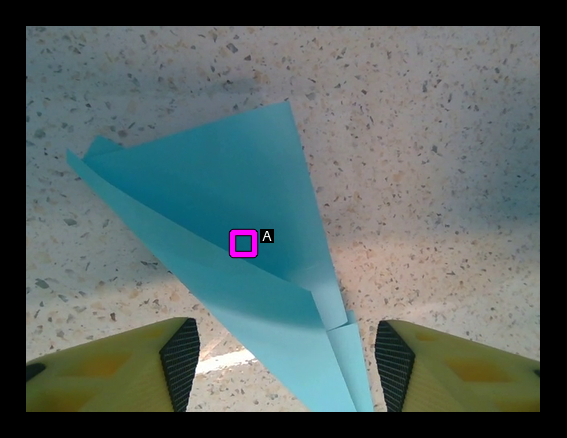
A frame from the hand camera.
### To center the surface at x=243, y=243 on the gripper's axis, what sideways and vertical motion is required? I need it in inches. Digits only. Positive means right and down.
(-0.8, 0.0)

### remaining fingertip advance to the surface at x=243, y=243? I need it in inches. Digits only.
1.9

